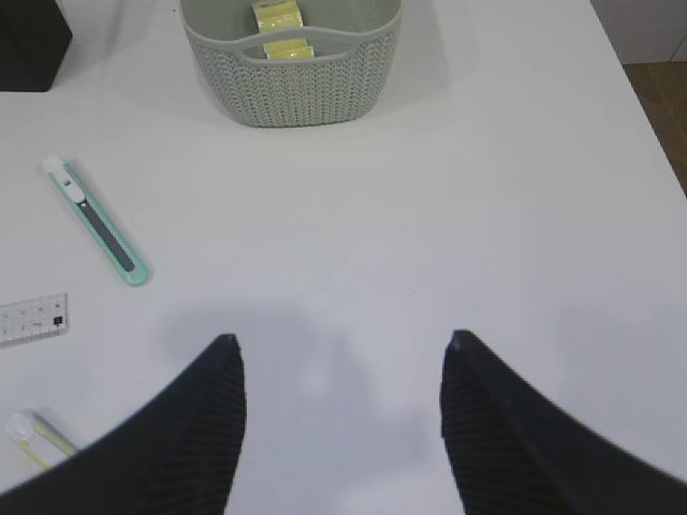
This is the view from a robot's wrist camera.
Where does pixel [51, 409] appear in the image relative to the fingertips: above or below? below
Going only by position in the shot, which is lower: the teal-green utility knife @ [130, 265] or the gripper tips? the gripper tips
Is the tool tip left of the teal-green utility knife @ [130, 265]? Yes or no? no
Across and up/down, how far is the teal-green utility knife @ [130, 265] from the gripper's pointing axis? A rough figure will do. 13 centimetres left / 9 centimetres down
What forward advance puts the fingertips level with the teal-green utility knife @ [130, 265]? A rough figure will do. 21 centimetres
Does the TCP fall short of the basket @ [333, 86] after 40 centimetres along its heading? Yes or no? no
